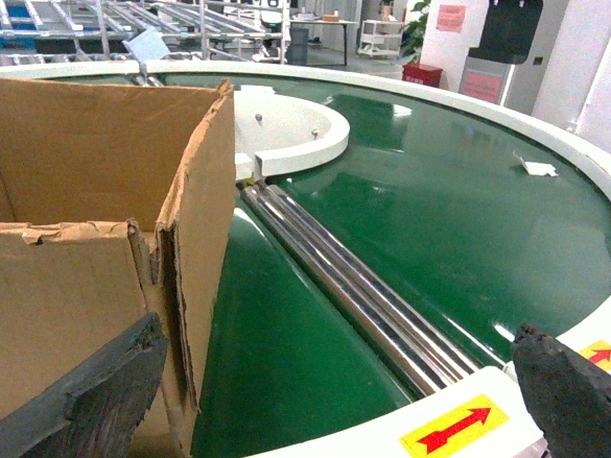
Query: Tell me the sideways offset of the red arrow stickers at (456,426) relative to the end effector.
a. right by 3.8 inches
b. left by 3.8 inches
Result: a
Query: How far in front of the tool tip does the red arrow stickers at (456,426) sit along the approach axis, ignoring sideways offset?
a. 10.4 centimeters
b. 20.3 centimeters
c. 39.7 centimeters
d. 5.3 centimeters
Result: a
